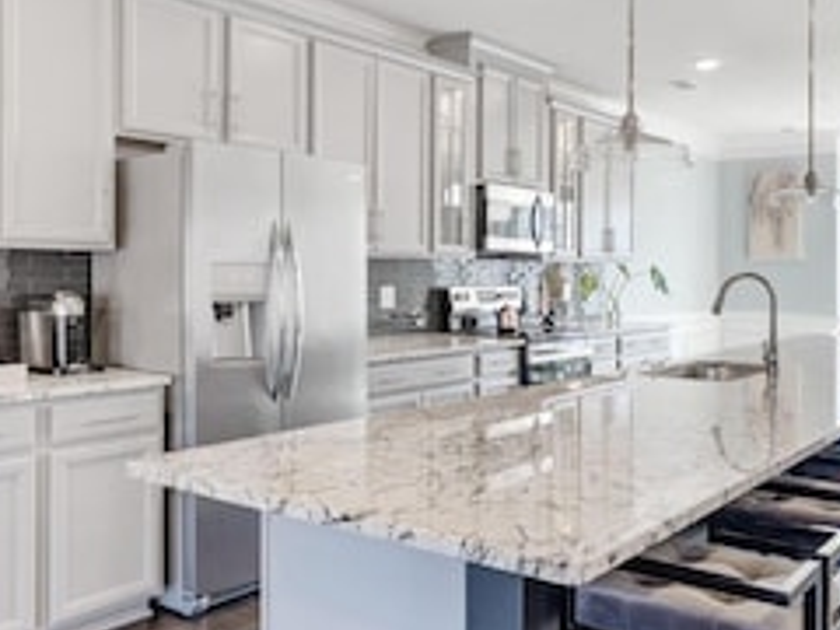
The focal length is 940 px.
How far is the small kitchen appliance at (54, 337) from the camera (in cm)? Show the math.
Edges: (58, 290), (58, 374)
True span ≈ 30.5 cm
Apparent span = 374 - 290 = 84 px
Distance from the camera = focal length · true span / apparent span = 940 · 30.5 / 84 = 341.3 cm
